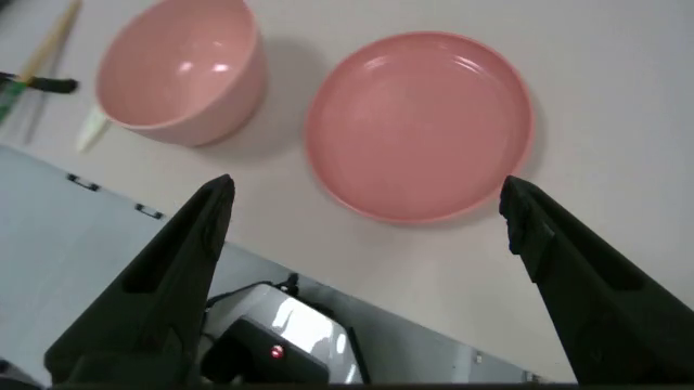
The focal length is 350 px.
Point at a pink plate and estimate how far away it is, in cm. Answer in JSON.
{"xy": [420, 119], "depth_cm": 28.6}
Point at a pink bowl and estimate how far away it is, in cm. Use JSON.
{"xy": [181, 80], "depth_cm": 34.4}
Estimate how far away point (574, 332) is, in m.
0.09
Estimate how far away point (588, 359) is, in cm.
8.0
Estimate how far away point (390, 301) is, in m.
0.24
